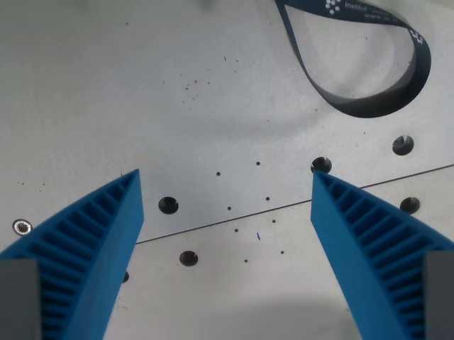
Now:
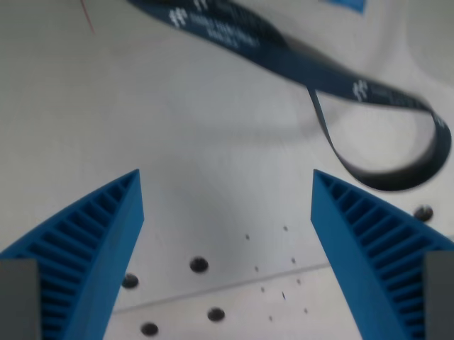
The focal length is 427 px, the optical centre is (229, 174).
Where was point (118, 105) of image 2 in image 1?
[69, 24]
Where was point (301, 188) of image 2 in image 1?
[273, 118]
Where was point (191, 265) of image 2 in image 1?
[161, 207]
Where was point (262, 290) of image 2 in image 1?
[236, 231]
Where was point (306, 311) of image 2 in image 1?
[282, 252]
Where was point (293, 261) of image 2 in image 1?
[267, 198]
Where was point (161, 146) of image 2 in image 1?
[120, 72]
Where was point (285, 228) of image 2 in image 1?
[258, 163]
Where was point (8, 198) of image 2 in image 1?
out of view
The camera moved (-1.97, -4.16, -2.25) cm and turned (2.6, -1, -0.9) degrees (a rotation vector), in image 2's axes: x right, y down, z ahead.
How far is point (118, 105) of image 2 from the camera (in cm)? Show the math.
Match in image 1: (69, 24)
Lens distortion: small
With the camera's turn undone = (69, 24) rotated by (-2.6, 1, 0.9) degrees = (82, 44)
Disparity in y = 44 - 105 = -61 px
Pixels from centre = 44 - 174 = -130 px
Depth = (focal length * move down - pixels from centre * move ahead) / disparity = (427 * (-4.16) - (-130) * (-2.25)) / (-61) = (-1776.32 - 292.5) / (-61) = -2068.82 / (-61) = 33.9 cm
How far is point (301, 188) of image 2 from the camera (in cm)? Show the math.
Match in image 1: (273, 118)
Lens distortion: small
With the camera's turn undone = (273, 118) rotated by (-2.6, 1, 0.9) degrees = (281, 138)
Disparity in y = 138 - 188 = -50 px
Pixels from centre = 138 - 174 = -36 px
Depth = (focal length * move down - pixels from centre * move ahead) / disparity = (427 * (-4.16) - (-36) * (-2.25)) / (-50) = (-1776.32 - 81) / (-50) = -1857.32 / (-50) = 37.1 cm
